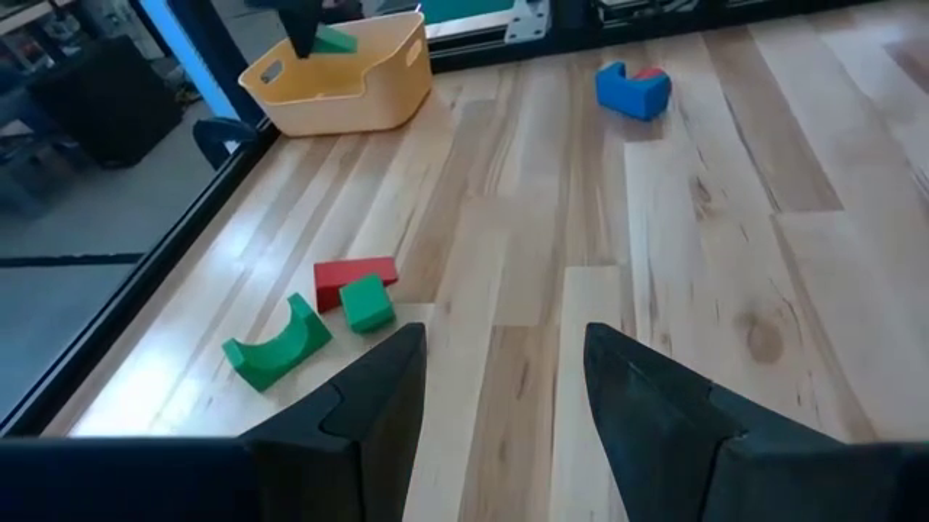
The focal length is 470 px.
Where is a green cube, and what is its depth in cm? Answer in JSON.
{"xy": [366, 305], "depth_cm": 31.4}
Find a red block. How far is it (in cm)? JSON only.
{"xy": [337, 273], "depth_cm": 34.8}
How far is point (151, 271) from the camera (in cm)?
42.7
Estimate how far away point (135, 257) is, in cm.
211.8
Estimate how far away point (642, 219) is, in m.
0.34
